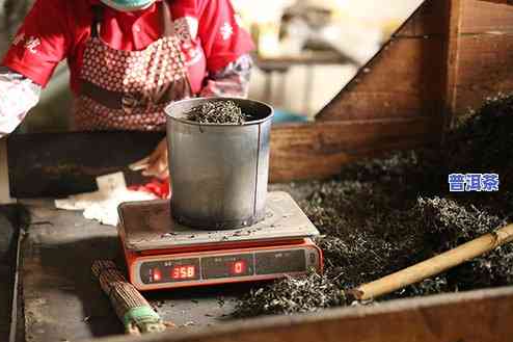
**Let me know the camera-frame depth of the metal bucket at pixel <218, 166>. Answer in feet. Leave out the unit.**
5.7

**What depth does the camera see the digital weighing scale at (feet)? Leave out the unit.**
5.7

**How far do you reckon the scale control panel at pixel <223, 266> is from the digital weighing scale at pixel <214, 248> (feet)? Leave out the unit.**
0.1

